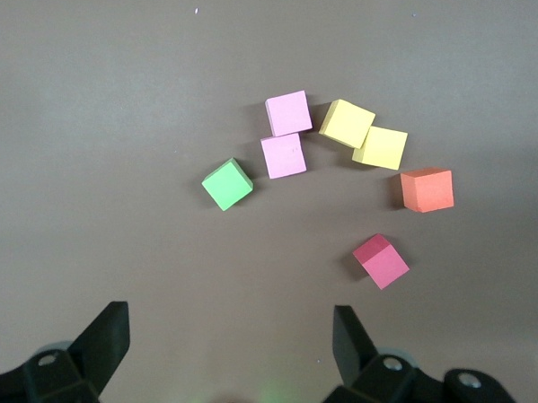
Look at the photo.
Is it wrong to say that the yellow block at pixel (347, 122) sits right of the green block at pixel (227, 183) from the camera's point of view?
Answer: No
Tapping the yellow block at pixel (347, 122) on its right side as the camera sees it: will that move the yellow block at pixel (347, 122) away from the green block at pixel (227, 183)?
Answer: No
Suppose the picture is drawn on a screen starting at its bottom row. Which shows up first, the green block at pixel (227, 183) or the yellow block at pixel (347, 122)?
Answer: The green block
